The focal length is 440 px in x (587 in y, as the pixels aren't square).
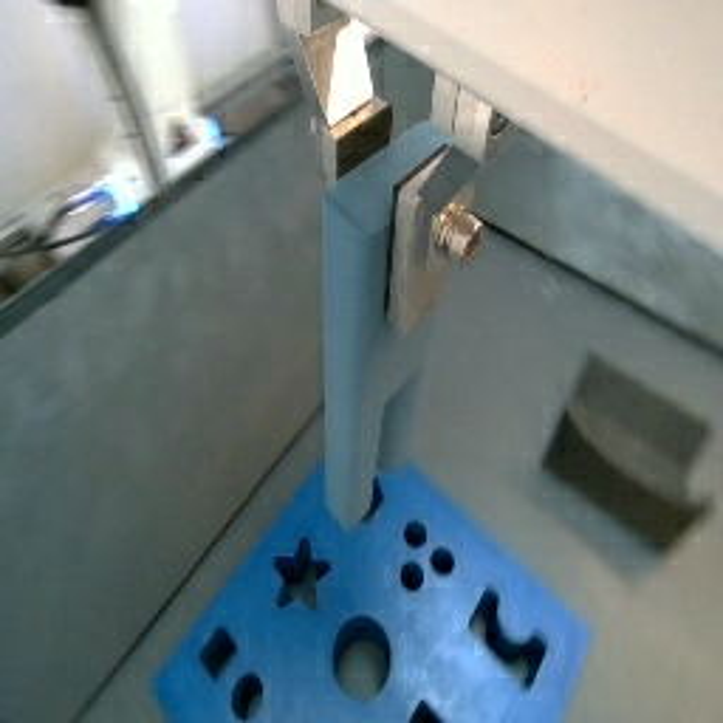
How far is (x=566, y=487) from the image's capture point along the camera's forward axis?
430 millimetres

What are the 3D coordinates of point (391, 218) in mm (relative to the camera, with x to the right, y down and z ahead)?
(11, -31, 127)

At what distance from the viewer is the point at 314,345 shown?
47.9cm

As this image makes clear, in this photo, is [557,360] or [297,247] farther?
[557,360]

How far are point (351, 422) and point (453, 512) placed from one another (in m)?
0.223

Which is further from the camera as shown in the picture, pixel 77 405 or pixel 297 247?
pixel 297 247

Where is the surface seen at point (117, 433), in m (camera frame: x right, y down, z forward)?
(-0.198, 0.043, 0.368)

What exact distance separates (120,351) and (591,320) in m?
0.516

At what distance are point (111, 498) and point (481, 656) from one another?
30.5cm

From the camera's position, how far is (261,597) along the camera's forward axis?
13.41 inches

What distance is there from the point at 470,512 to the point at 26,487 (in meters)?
0.372

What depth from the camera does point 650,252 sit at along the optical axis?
0.529 meters

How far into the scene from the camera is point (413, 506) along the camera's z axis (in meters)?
0.372

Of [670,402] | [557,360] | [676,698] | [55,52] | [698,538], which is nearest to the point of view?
[676,698]

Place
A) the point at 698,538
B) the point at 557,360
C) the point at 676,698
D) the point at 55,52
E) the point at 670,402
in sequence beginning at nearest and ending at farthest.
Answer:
the point at 676,698, the point at 698,538, the point at 670,402, the point at 557,360, the point at 55,52

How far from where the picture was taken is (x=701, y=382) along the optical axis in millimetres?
484

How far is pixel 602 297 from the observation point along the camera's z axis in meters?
0.553

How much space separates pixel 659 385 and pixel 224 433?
46.7 centimetres

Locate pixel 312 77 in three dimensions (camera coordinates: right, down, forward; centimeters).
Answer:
(-1.1, -5.6, 11.5)

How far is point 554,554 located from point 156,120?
55.4 centimetres

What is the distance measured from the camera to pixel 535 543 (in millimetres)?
404

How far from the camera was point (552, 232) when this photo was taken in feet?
1.909

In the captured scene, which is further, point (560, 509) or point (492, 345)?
point (492, 345)
